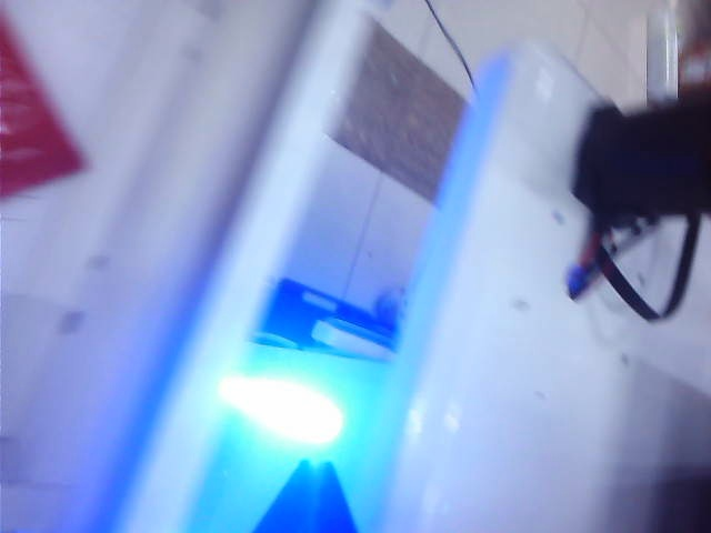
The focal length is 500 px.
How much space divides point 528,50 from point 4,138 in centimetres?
25.6

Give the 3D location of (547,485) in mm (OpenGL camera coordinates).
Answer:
(89, -107, -249)

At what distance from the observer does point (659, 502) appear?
32.5 centimetres

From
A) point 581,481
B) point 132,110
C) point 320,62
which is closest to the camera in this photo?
point 320,62

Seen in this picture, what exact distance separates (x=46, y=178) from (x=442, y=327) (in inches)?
8.42

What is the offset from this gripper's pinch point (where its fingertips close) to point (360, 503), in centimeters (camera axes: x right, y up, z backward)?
(0.7, -5.9, -11.3)

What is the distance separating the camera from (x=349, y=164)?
33.04 inches

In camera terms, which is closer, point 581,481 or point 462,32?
point 581,481

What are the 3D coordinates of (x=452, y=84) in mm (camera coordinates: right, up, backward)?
(175, 366, -1011)

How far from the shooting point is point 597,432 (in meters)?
0.277

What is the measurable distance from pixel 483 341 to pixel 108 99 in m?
0.240

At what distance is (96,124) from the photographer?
0.915 feet

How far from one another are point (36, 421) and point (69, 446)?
4.0 centimetres

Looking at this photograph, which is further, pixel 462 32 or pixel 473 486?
pixel 462 32

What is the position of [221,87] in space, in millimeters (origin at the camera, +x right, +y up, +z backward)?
(-77, 97, -271)

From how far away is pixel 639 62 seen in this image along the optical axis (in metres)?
1.691

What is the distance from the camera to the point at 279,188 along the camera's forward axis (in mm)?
194

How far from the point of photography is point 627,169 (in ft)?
0.806

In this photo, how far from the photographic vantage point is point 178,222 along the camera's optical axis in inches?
9.57

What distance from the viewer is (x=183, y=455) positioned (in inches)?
6.86

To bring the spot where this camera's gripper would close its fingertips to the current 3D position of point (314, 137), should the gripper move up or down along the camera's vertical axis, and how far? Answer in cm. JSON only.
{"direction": "up", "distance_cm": 9.1}

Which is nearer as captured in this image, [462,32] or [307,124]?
[307,124]

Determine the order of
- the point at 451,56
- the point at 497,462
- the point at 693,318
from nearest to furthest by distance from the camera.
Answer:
1. the point at 497,462
2. the point at 693,318
3. the point at 451,56

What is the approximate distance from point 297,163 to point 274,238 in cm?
3.1

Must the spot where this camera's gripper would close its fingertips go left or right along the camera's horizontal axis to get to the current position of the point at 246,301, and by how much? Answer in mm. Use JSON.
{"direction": "left", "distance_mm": 35}

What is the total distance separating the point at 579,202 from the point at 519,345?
8.6cm

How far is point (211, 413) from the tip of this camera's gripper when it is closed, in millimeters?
98
